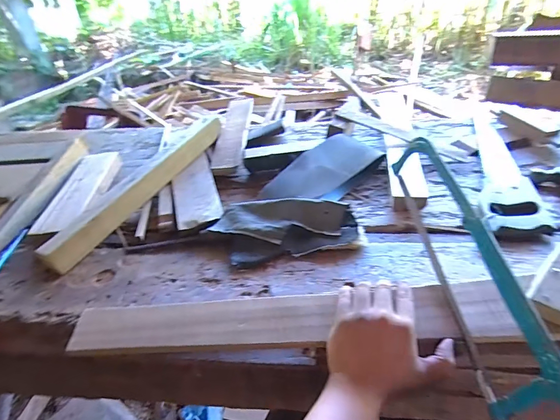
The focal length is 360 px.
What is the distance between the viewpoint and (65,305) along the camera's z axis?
0.523 meters

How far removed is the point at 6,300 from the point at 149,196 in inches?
10.88

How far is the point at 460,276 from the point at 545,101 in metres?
1.611

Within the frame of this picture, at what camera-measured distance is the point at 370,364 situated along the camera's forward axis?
0.367m

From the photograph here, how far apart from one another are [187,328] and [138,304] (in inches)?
4.34

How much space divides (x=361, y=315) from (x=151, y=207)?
18.20 inches

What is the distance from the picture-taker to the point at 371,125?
2.603 feet

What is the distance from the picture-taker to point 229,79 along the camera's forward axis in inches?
106.09

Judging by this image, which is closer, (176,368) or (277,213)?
(176,368)

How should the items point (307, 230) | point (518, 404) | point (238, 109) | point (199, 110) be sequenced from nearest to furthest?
point (518, 404) → point (307, 230) → point (238, 109) → point (199, 110)

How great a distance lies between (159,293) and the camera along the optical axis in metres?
0.522

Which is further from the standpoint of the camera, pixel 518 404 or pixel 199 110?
pixel 199 110

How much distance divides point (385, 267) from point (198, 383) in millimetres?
308

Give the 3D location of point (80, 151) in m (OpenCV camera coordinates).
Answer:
(-0.456, -0.135, 0.821)

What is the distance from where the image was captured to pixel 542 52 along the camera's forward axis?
61.88 inches

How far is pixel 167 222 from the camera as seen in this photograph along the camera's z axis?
63.6 cm

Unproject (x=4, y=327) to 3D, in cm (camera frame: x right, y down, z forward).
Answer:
(-40.1, 17.1, 52.2)

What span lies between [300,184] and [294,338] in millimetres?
284

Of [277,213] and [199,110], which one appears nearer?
[277,213]

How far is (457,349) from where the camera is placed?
405 mm

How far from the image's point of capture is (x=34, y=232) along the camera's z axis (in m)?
0.633

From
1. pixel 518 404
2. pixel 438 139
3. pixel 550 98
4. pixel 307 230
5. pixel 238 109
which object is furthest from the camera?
pixel 550 98

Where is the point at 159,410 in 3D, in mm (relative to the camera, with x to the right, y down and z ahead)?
(-347, 580, 1038)
